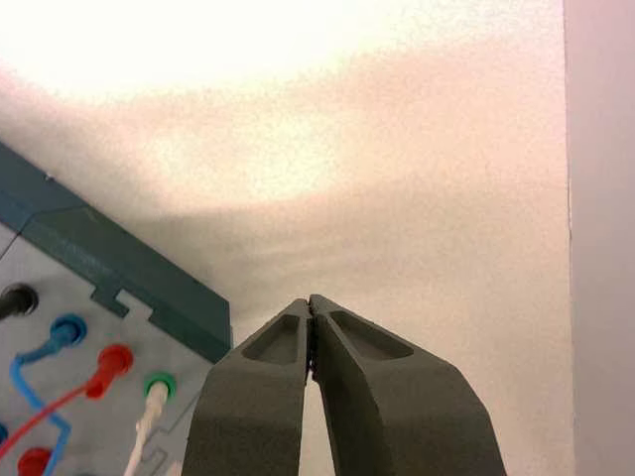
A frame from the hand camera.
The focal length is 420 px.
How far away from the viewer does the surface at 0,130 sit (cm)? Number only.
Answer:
23.2
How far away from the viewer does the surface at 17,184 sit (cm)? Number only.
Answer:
17.9
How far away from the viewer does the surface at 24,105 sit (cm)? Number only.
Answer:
23.4
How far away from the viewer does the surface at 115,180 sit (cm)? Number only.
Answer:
24.9
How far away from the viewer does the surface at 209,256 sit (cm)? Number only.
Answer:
26.5
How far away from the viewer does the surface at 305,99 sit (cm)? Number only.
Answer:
26.8
